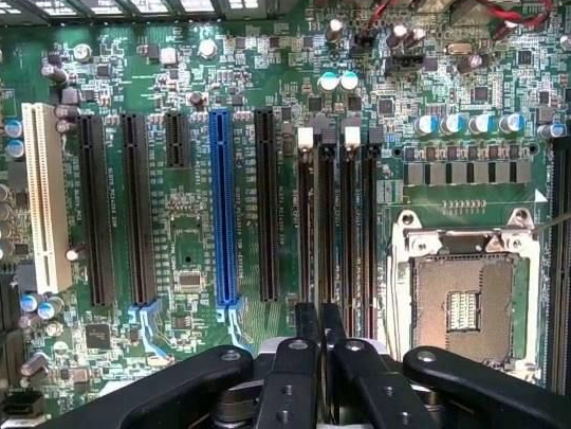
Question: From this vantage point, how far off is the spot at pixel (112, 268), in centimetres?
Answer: 20.1 centimetres.

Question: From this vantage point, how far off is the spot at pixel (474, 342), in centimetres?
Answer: 20.8 centimetres.

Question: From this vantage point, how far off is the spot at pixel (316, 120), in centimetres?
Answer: 19.5 centimetres.

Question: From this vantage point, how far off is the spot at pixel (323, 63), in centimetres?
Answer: 19.5 centimetres.

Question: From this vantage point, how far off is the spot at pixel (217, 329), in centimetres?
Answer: 20.8 centimetres.

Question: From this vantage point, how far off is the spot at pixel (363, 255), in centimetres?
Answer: 20.2 centimetres.

